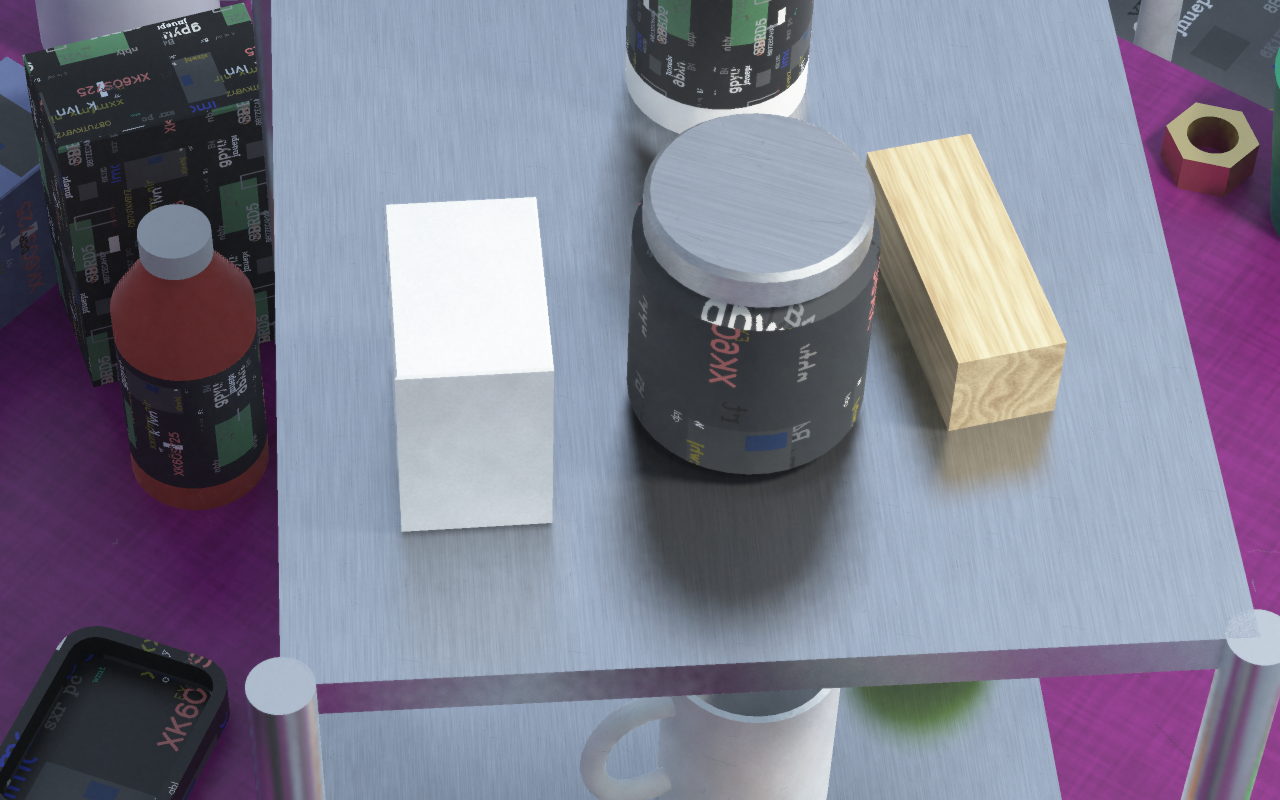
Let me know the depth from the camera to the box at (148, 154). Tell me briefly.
Roughly 1.42 metres from the viewpoint.
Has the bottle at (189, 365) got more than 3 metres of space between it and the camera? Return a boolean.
false
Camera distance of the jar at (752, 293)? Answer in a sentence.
The camera is 1.01 metres from the jar at (752, 293).
